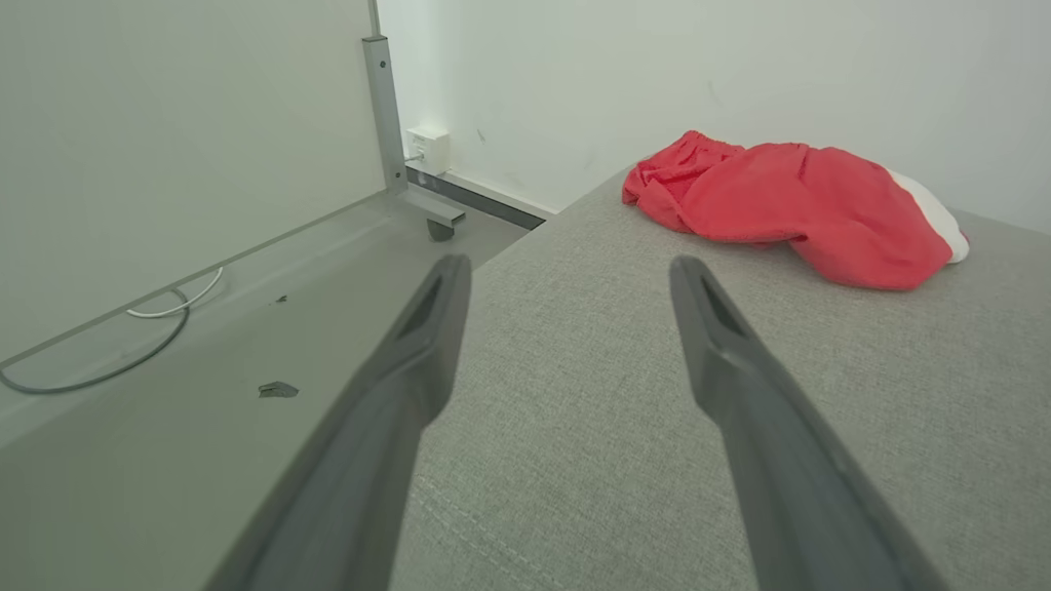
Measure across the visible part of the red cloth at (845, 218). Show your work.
Physical size: about 23.8 cm
Endpoints: (652, 156), (951, 252)
Size in pixels = sqrt((951 - 652)^2 + (252 - 156)^2) = 314 px
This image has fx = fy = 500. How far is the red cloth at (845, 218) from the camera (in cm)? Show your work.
Depth = focal length * physical size / size in pixels = 500 * 23.8 / 314 = 37.9 cm
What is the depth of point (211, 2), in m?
0.679
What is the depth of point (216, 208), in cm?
78.2
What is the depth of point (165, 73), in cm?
66.5
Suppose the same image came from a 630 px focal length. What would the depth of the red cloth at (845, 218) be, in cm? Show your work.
Depth = focal length * physical size / size in pixels = 630 * 23.8 / 314 = 47.8 cm
